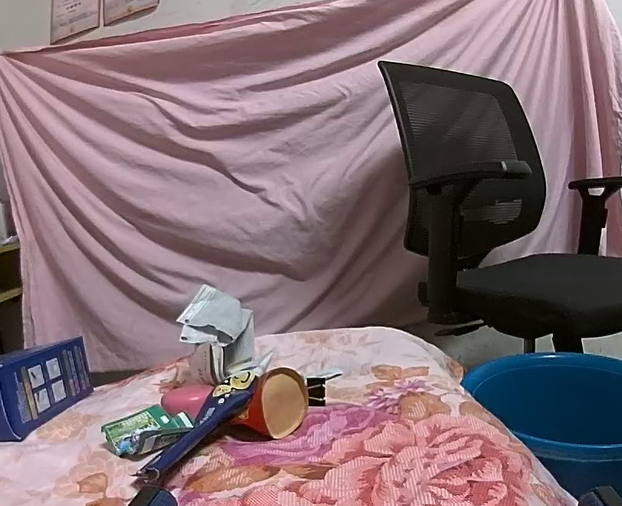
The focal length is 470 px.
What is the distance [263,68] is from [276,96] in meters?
0.096

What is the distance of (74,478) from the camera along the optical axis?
300mm

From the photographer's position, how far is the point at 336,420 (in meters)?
0.348

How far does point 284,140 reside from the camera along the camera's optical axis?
130.4 centimetres

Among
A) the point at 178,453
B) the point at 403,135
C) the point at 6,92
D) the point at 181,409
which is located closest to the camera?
the point at 178,453

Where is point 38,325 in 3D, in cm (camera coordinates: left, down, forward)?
(82.5, 17.1, 123.8)

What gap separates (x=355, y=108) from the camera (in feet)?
4.232

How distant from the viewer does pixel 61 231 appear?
4.215 feet

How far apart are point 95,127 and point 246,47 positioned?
1.613 feet

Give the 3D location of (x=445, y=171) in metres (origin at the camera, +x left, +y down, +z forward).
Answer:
(-0.210, -0.136, 0.731)

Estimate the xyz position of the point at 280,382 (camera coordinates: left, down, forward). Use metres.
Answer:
(0.023, 0.094, 0.337)

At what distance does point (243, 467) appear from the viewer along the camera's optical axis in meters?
0.277

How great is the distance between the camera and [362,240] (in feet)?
4.286

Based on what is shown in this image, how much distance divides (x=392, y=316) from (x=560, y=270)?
1.838 feet

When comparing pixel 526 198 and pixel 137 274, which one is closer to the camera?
pixel 526 198

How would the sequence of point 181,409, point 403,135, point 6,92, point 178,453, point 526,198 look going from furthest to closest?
point 6,92, point 526,198, point 403,135, point 181,409, point 178,453

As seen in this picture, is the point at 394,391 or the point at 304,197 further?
the point at 304,197

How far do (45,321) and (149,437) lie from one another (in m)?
1.149

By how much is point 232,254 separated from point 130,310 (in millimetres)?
346

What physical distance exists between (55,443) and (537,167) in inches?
46.52

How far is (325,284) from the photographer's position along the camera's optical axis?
51.82 inches

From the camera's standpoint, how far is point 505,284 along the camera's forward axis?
0.757 metres
